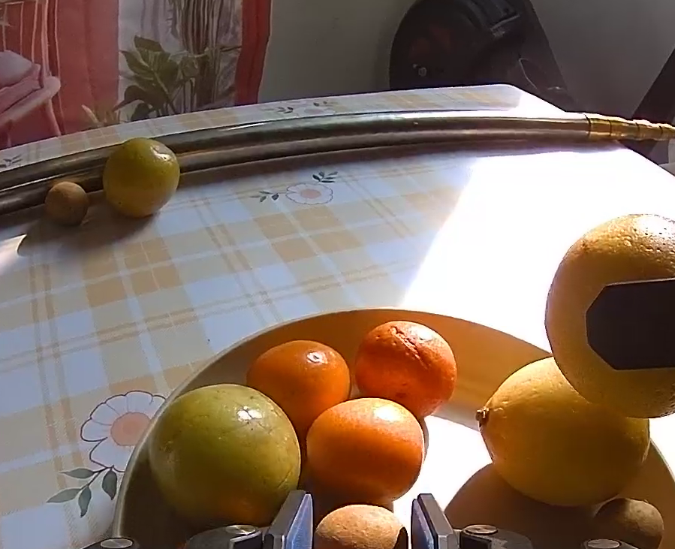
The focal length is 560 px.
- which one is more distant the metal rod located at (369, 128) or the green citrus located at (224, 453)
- The metal rod lies farther out.
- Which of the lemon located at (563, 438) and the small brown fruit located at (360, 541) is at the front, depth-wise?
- The closer one is the small brown fruit.
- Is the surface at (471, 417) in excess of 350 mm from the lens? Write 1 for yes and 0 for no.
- 0
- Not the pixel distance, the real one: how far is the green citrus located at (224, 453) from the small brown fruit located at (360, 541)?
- Close to 44 mm.
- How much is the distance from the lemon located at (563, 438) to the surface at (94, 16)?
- Somewhere around 801 mm.
